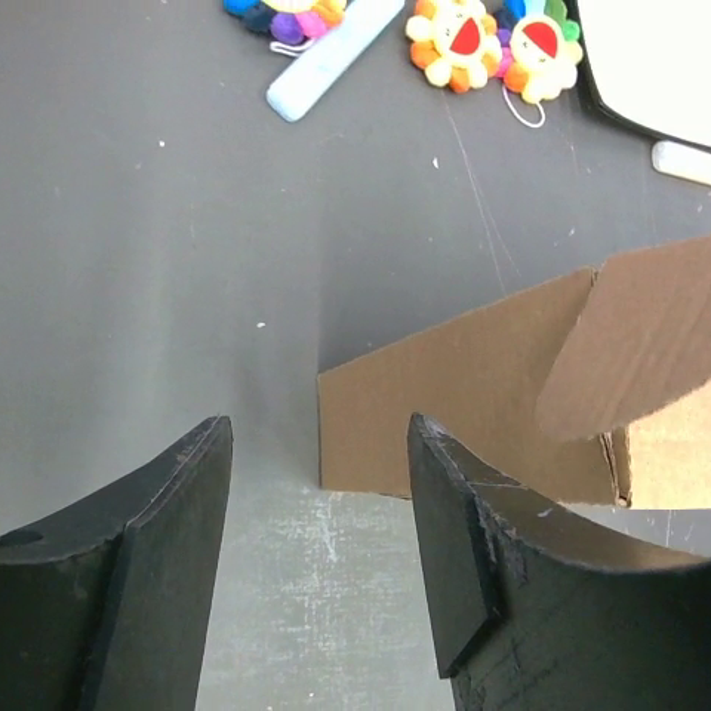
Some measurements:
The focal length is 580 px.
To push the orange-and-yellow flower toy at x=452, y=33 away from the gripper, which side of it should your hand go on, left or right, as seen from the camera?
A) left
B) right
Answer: A)
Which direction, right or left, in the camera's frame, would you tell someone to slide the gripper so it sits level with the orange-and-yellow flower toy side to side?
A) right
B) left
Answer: A)
